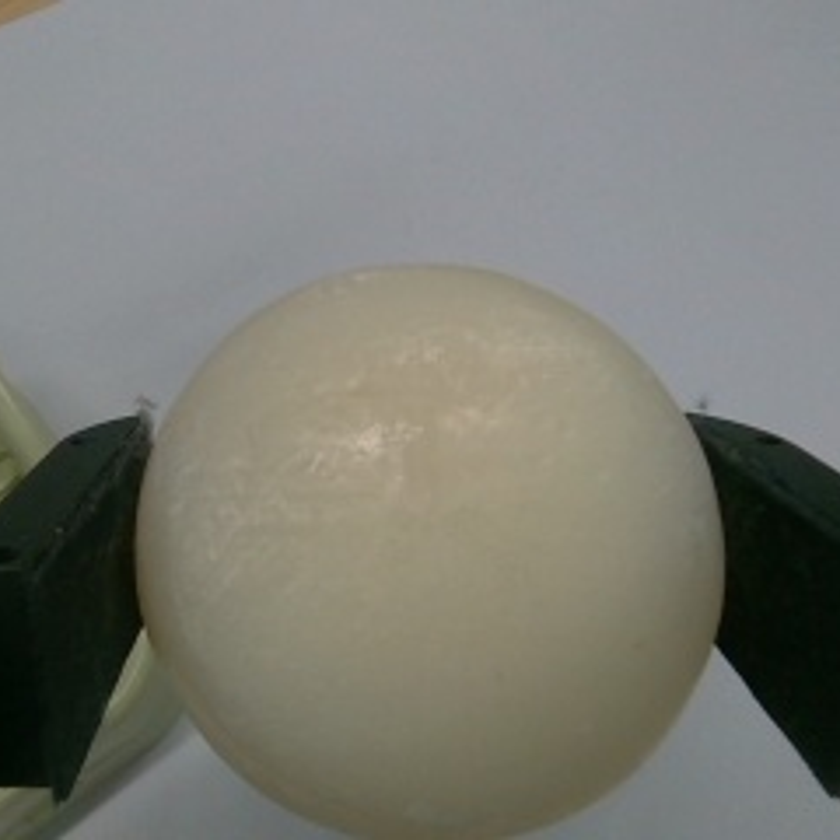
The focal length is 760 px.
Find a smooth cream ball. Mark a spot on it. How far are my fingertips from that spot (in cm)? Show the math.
Where the fingertips would meet: pixel (397, 470), depth ~ 11.4 cm
Smooth cream ball: pixel (432, 544), depth ~ 7.2 cm
Forward = object depth - fingertip depth = 7.2 - 11.4 = -4.2 cm
Right of the fingertips ~ 0.0 cm
Down from the fingertips ~ 0.4 cm
Straight-line distance = sqrt(forward**2 + right**2 + down**2) = sqrt((-4.2)**2 + 0.0**2 + 0.4**2) = 4.2 cm
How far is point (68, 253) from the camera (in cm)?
26.2
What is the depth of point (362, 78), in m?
0.302
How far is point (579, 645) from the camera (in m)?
0.071
